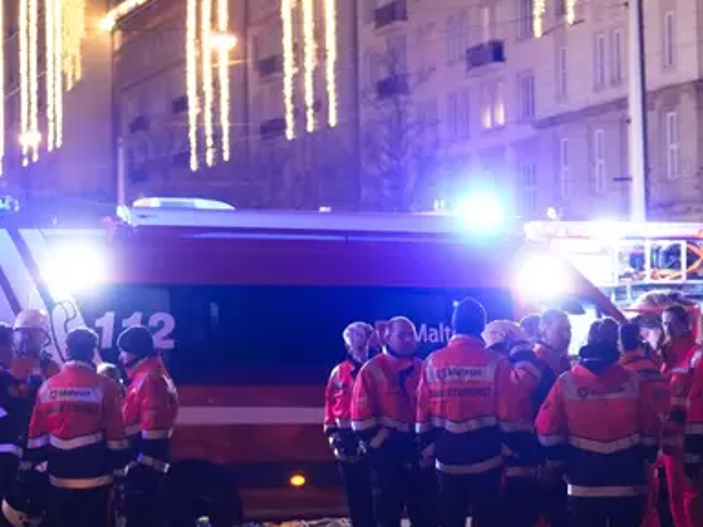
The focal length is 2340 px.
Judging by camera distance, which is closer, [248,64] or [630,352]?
[630,352]

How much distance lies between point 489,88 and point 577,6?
6.32m

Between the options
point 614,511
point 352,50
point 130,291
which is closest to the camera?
point 614,511

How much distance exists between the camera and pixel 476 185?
63.1m

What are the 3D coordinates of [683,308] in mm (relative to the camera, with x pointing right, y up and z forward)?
(2411, -325, 16884)

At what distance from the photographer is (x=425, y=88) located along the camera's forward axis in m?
67.7

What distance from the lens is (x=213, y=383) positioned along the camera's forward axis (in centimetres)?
1844

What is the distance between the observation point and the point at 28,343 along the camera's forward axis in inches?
638

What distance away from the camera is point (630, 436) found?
13.2 meters

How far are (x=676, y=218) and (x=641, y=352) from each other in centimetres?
3843

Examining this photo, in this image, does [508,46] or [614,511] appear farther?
[508,46]

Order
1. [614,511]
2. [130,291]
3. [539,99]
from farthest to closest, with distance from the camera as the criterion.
[539,99], [130,291], [614,511]

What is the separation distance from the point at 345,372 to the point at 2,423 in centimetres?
241

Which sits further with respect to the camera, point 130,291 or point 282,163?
point 282,163

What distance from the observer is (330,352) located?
18.9 m

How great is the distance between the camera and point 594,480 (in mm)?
13213

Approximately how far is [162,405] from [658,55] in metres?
40.0

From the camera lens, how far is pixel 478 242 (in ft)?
65.2

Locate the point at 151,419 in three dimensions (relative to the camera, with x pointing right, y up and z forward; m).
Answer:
(-1.29, -1.01, 15.12)

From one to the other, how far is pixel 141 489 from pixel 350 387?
1963mm

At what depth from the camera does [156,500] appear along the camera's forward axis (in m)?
15.1

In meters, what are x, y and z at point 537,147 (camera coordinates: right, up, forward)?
(4.84, 3.03, 60.81)

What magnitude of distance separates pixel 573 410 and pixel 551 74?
1849 inches
